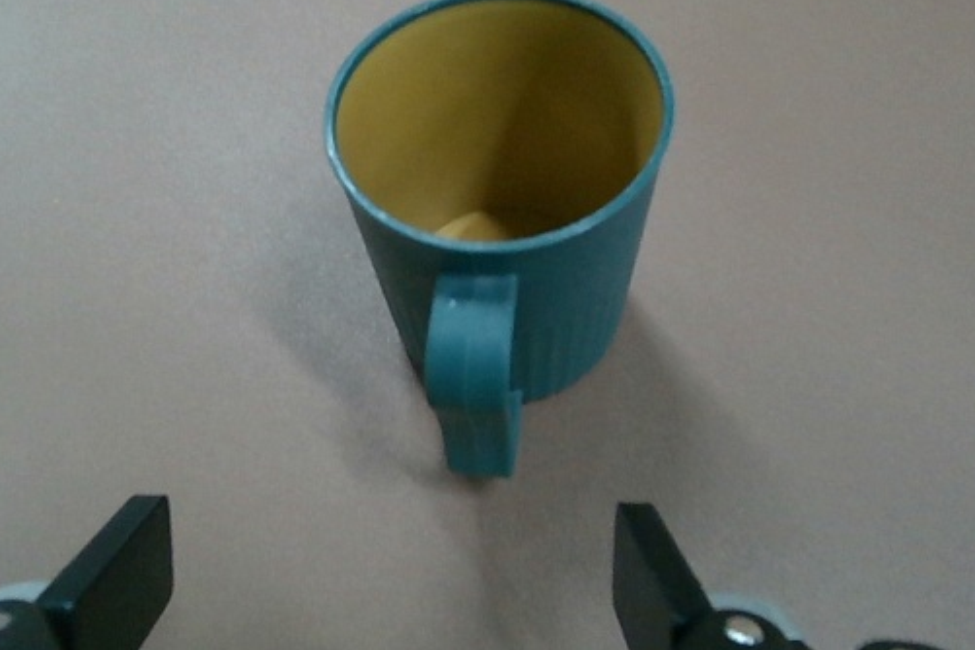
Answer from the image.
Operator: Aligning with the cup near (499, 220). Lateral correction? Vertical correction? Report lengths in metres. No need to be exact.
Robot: 0.03 right; 0.07 up
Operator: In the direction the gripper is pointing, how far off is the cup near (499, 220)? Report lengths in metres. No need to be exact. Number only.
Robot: 0.12
